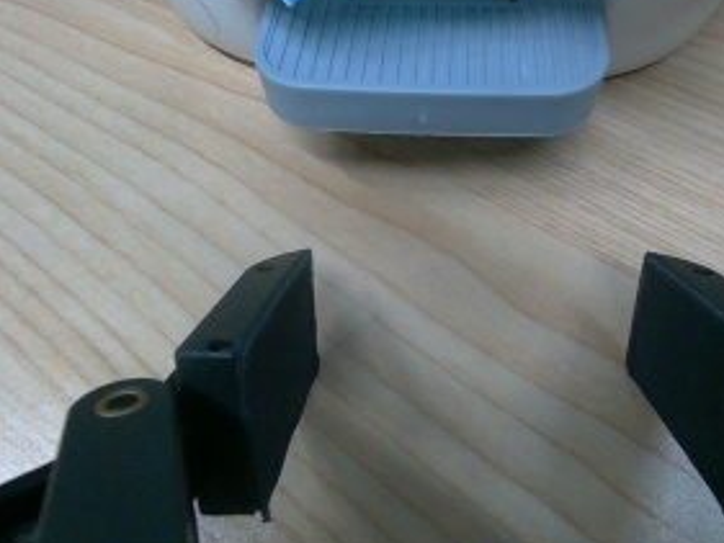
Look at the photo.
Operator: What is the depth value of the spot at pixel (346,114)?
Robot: The spot at pixel (346,114) sits about 10.8cm away.
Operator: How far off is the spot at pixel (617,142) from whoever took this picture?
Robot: Estimated at 12.9cm.
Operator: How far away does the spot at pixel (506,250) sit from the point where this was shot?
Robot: It's about 11.7cm away.
